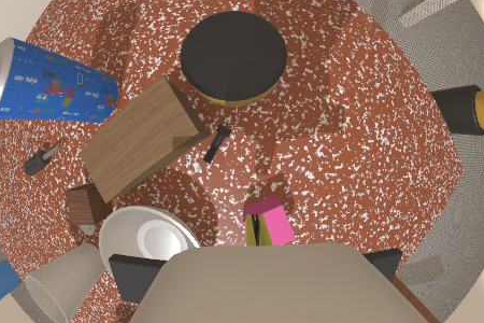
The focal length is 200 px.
Is the cube at (87, 205) positioned to the left or right of the gripper in this frame?
1: left
2: right
1
Compared with the jaws, is the block at (142, 139) on the left or the right?
1: left
2: right
1
Still short of the block at (272, 219) after the jaws advance 1 cm straight ahead?
1: Yes
2: No
1
If I want the fingers aimed exactly at the can at (52, 89), how do I shift them without going forward?
1: 13.5 cm right; 10.0 cm down
2: 13.5 cm left; 10.0 cm down
3: 13.5 cm right; 10.0 cm up
4: 13.5 cm left; 10.0 cm up
4
